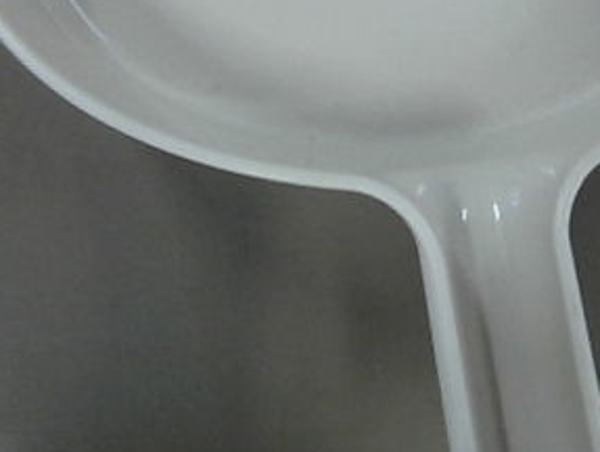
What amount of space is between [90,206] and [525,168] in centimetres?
11.9

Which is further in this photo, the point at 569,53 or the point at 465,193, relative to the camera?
the point at 569,53

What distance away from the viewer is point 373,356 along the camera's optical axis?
0.829ft

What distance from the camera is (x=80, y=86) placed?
0.20 metres

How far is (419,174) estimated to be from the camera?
0.621 feet

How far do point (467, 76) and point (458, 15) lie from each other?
16 millimetres

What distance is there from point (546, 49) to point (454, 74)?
0.03 metres

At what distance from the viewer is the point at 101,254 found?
0.26 meters

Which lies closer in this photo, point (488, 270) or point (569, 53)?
point (488, 270)

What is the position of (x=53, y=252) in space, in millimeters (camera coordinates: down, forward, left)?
(7, 258, 62)

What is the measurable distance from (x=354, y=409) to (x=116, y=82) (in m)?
0.10

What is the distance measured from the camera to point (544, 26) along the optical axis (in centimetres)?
25.1

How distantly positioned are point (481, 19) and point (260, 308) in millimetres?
95

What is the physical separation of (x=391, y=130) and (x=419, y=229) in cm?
7.0

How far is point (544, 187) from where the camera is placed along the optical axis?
7.33 inches

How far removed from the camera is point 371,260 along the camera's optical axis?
25.3 centimetres

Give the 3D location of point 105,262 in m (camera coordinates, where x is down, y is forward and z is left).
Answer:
(0.009, 0.257, 0.049)

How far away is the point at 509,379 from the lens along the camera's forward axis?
179 millimetres

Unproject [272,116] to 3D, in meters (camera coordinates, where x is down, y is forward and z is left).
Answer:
(-0.028, 0.253, 0.007)

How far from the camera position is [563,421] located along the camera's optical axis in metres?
0.18
